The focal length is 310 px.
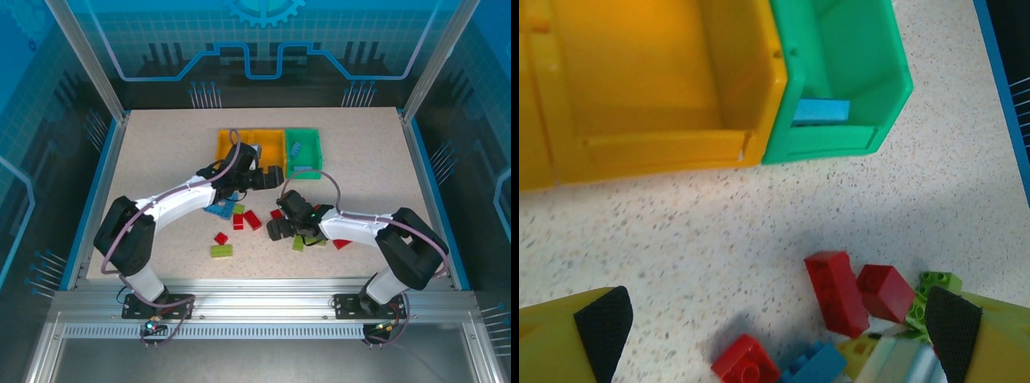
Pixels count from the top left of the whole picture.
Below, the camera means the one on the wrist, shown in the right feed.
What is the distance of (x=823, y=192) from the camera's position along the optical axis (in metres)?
0.282

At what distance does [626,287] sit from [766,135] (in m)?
0.129

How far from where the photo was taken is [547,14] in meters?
0.123

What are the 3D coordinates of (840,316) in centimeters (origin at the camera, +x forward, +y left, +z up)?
(24.1, -5.1, -9.8)

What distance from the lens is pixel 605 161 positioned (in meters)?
0.163

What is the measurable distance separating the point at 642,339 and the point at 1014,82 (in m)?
0.673

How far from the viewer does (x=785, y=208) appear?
0.259 meters

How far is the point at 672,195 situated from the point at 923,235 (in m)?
0.272

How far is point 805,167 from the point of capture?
27.7cm

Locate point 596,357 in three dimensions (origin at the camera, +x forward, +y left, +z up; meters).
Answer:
(0.077, 0.045, -0.042)

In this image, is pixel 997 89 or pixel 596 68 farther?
pixel 997 89

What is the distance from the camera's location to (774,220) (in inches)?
9.91

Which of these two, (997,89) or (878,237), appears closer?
(878,237)

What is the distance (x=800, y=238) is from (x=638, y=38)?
195 millimetres

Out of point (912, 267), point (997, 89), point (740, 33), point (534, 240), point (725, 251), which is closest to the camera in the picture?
point (534, 240)

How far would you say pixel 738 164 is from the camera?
0.212 meters

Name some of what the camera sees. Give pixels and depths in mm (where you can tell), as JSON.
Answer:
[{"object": "lime green brick", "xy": [936, 281]}, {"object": "light blue brick", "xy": [822, 110], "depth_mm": 246}, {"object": "green bin", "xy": [854, 56], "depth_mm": 275}, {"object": "small red brick", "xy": [744, 363], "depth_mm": 198}, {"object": "yellow bin", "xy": [639, 153], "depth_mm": 172}]

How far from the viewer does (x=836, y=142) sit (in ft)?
0.819
